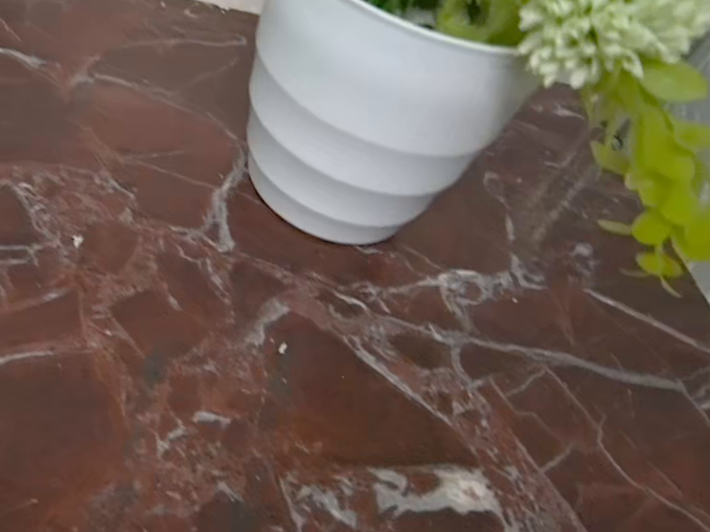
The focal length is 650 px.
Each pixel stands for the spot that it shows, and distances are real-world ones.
[request] Measure the spot at (470, 53) to the spot at (698, 18), straight line. Roughly is fine.
[reply] 6 centimetres
[request] how far the spot at (515, 512) from the spot at (73, 210)
Roughly is fine.
[reply] 22 centimetres
[request] camera to the spot at (92, 267) distance pls
Roughly is fine.
[reply] 27 centimetres
[request] What's the distance between the spot at (567, 195) and the spot at (342, 485)? Roughly is fine.
[reply] 26 centimetres
[request] How far away does the spot at (567, 195) sit from the point where this was shot? Roughly is fine.
[reply] 45 centimetres
[request] How far does the camera sit from the spot at (470, 53)? Roughly is fine.
[reply] 25 centimetres
